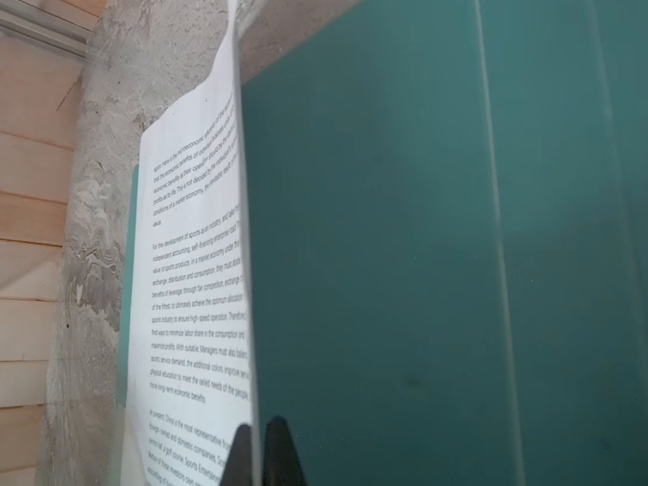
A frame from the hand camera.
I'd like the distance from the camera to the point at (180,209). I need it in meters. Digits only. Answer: 0.201
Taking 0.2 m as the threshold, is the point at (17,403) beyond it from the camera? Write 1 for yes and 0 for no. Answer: 1
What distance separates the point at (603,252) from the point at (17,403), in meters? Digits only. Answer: 0.566
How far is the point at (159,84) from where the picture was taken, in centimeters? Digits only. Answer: 24.7
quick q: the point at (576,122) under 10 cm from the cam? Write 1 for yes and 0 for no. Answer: 1
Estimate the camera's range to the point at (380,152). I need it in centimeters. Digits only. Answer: 11.5
